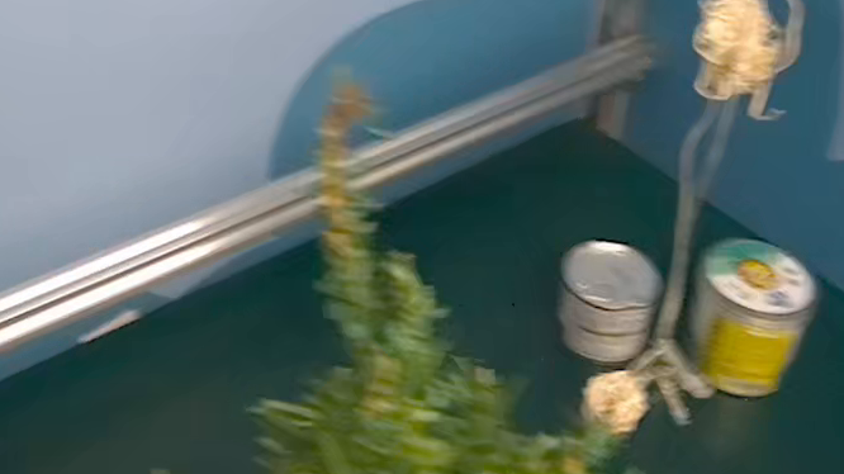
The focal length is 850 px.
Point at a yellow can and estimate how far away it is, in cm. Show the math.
Position in the image: (750, 308)
Endpoints: (722, 390), (770, 245)
Span in pixels = sqrt((770 - 722)^2 + (390 - 245)^2) = 153 px
Physical span: about 11.2 cm
Depth = focal length * physical span / span in pixels = 850 * 11.2 / 153 = 62.2 cm
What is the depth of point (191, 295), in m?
0.710
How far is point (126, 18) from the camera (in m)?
0.618
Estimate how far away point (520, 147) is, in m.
0.876
